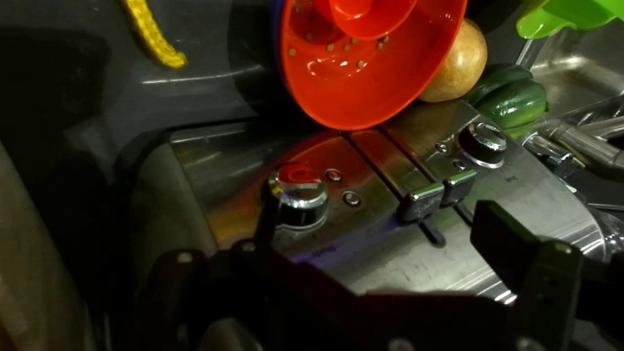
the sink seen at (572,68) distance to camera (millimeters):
768
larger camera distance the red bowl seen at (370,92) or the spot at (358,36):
red bowl seen at (370,92)
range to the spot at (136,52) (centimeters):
19.3
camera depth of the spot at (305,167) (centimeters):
19.3
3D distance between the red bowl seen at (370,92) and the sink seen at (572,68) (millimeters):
742
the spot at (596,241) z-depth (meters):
0.247
